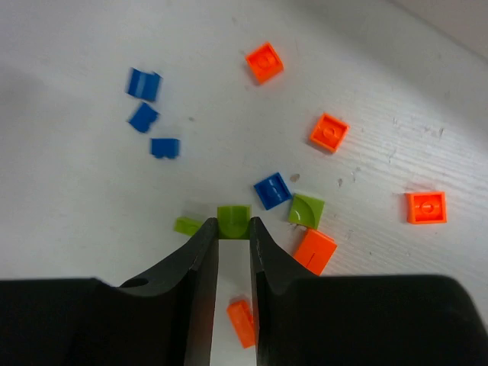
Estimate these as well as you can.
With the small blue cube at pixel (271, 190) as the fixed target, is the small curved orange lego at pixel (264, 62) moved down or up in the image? down
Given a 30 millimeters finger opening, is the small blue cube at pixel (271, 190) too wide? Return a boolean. false
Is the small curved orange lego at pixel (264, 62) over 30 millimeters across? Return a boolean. false
